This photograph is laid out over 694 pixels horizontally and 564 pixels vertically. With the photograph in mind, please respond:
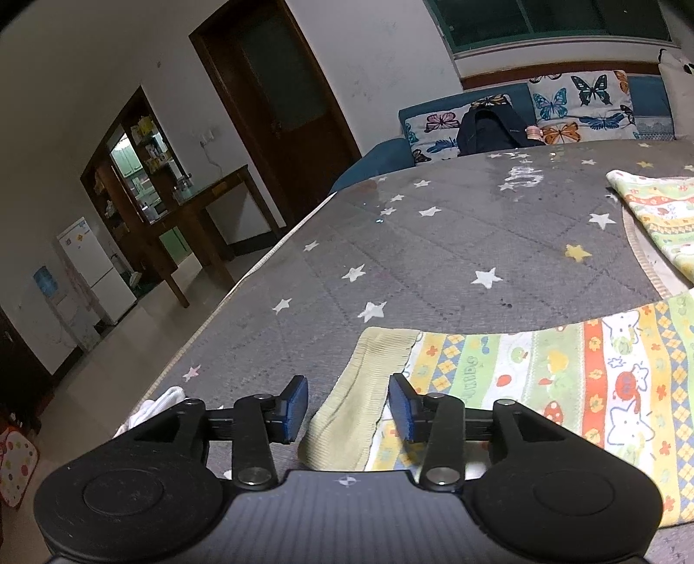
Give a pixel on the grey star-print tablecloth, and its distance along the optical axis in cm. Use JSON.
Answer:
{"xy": [433, 243], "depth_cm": 29.2}

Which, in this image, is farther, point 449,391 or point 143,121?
point 143,121

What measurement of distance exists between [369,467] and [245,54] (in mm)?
2930

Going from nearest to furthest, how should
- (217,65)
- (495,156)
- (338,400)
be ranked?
(338,400), (495,156), (217,65)

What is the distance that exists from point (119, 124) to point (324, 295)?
154.81 inches

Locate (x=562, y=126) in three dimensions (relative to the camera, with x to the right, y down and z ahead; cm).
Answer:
(107.5, -90.1, 117.4)

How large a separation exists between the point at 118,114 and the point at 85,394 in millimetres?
2912

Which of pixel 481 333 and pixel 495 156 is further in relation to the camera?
pixel 495 156

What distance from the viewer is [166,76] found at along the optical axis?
1.965m

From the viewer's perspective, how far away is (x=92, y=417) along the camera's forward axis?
179.7 cm

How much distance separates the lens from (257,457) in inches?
2.65

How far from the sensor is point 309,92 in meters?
2.035

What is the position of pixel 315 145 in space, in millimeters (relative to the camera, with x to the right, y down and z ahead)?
(-249, -1205, 2228)

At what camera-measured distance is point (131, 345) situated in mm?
2561

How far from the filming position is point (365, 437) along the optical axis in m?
0.154

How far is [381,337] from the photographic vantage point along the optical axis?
0.208 meters

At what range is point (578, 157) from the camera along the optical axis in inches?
12.84

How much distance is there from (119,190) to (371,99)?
3.479 meters
